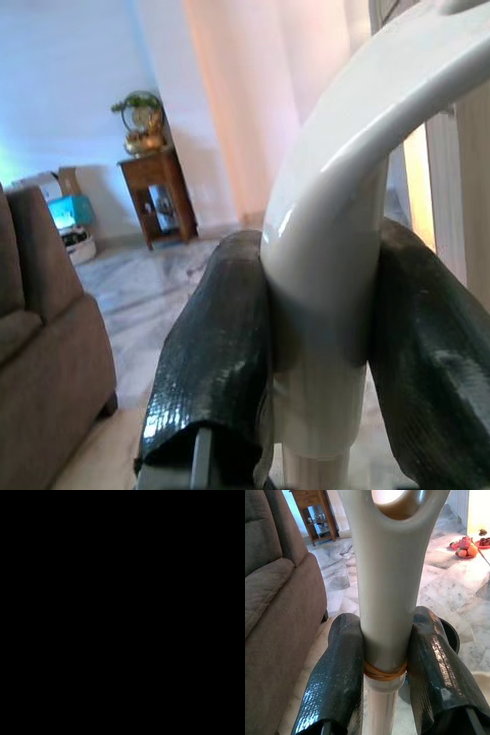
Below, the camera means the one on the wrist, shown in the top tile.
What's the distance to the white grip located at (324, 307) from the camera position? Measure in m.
0.070
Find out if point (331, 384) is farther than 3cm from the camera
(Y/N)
Y
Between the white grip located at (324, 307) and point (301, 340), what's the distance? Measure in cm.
0.9
